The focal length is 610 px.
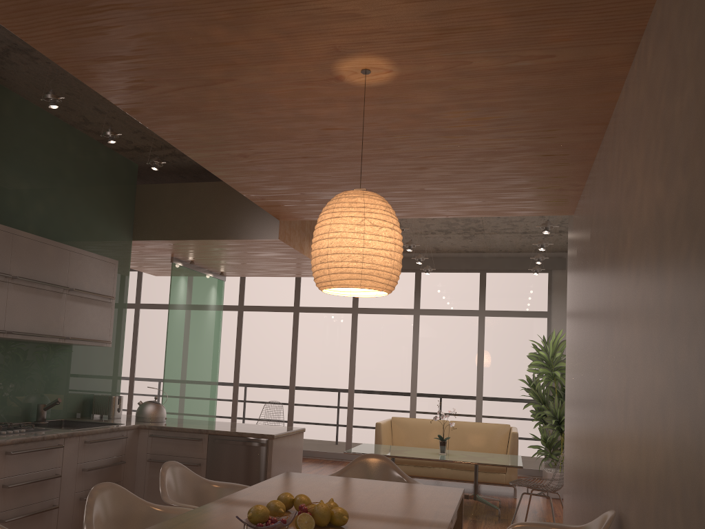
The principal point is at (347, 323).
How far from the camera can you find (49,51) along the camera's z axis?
9.06ft

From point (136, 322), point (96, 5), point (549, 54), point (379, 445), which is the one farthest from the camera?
point (136, 322)

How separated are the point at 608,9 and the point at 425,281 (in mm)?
7506

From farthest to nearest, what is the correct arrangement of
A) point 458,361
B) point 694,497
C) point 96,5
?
1. point 458,361
2. point 96,5
3. point 694,497

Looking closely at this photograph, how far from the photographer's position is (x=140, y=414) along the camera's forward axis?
17.3 ft

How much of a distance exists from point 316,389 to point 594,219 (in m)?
6.86

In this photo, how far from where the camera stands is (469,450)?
26.5ft

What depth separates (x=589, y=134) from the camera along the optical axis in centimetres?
339

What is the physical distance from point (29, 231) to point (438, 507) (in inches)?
152

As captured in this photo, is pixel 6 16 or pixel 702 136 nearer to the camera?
pixel 702 136

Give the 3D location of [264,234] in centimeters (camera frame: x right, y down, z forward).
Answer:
(-78, -84, 571)

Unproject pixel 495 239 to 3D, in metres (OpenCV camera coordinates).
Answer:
(2.09, -1.19, 8.60)

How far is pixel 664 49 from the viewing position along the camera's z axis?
2.05m

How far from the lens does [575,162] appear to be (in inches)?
150

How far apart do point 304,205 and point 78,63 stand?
2439 millimetres

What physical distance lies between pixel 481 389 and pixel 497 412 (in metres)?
0.42

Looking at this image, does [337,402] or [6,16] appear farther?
[337,402]

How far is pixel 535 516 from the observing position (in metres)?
6.39

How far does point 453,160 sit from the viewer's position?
154 inches

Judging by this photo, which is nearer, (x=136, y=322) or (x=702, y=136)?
(x=702, y=136)

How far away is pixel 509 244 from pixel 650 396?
699 centimetres

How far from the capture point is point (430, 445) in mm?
8216

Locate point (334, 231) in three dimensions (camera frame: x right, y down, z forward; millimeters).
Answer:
(-55, -390, 2562)
